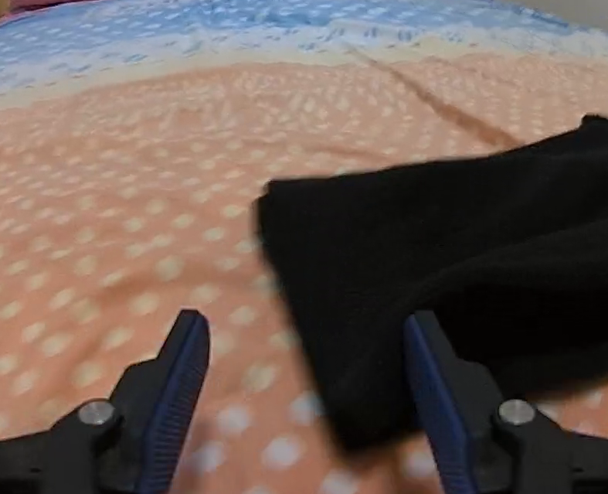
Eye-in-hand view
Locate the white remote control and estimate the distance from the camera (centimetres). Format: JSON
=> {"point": null, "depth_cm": null}
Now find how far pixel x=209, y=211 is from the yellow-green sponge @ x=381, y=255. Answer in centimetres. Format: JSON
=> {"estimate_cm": null}
What's the depth of pixel x=562, y=115 in this frame, in centimetres? Format: JSON
=> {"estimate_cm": 34.2}
From the camera, how far is the black pants @ x=531, y=246, in centimetres? Format: JSON
=> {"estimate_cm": 16.0}
